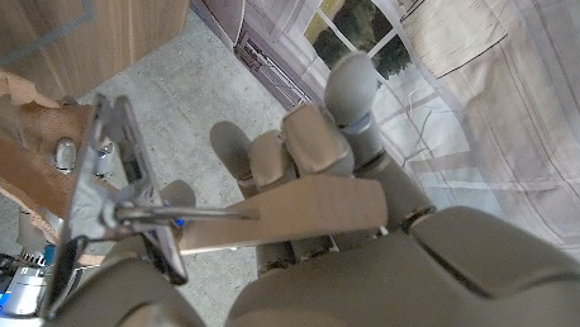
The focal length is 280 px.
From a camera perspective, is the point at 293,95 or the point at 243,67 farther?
the point at 243,67

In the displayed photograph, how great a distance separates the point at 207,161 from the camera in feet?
2.502

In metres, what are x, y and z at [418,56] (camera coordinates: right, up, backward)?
(0.209, 0.159, -0.478)

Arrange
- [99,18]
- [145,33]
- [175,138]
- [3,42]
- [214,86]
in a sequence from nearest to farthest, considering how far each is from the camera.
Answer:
[3,42]
[99,18]
[145,33]
[175,138]
[214,86]

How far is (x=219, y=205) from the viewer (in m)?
0.754

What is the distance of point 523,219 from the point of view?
1.592 ft

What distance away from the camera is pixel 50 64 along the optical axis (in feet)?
1.647

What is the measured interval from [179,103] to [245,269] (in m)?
0.449

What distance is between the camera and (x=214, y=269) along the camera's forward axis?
71.4 centimetres

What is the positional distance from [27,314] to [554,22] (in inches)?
26.93

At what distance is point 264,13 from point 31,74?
0.444 metres

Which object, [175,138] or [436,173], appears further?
[175,138]

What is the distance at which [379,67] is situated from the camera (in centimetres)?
56.0

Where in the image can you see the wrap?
(18, 140)

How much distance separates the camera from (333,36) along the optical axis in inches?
22.31

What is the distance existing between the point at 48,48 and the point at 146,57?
11.19 inches

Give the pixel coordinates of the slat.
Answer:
(290, 214)

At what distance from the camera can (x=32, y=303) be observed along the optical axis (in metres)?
0.325

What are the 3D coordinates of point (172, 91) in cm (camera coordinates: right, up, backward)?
(-31.4, 17.3, -76.1)
